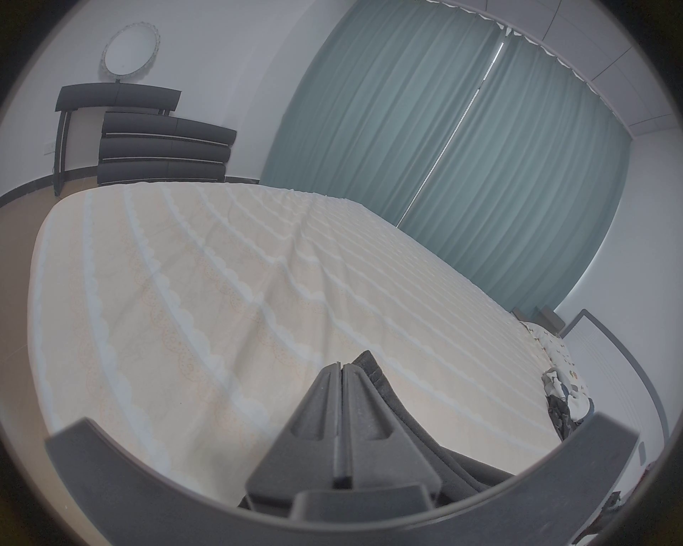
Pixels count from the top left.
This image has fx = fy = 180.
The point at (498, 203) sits 114.4 cm from the camera.
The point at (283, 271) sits 24.6 cm from the camera.
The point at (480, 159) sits 110.8 cm from the camera.
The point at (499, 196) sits 112.6 cm from the camera.
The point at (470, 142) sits 109.9 cm from the camera.
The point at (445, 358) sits 28.0 cm from the camera.
